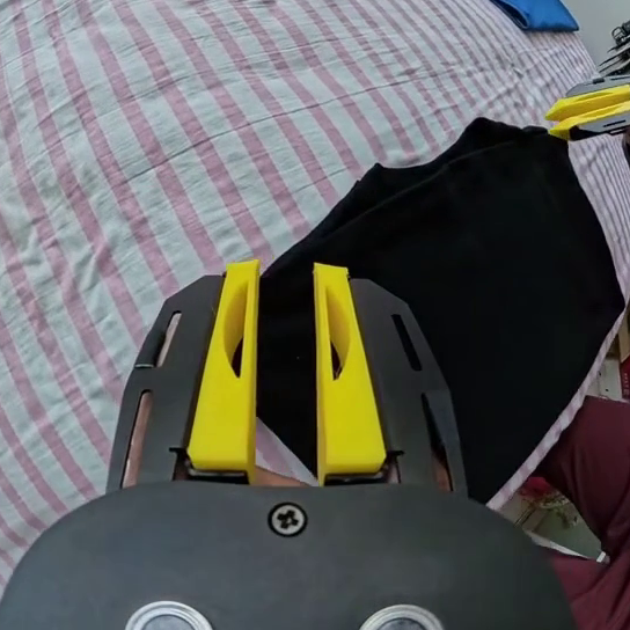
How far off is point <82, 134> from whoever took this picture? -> Somewhere near 0.175 m.
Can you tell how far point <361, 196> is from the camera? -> Estimated at 0.225 m.
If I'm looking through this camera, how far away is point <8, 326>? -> 0.164 m.
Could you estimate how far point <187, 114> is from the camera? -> 0.198 m from the camera.
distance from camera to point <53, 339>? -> It's 0.177 m away.
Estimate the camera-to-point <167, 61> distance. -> That's 0.190 m.
